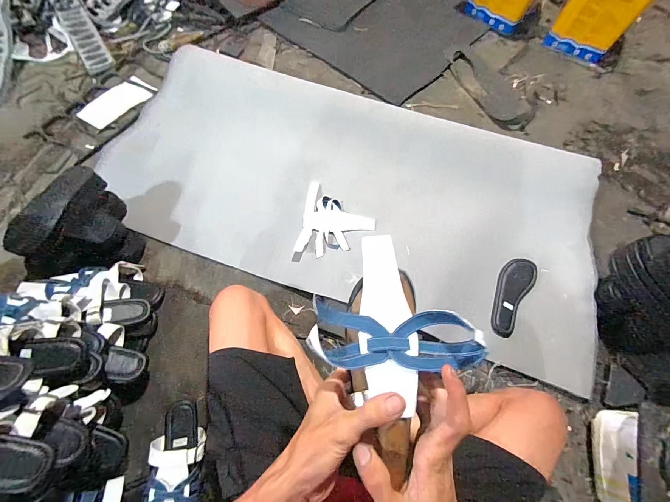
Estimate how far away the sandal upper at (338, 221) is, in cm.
81.0
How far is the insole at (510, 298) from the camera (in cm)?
75.8
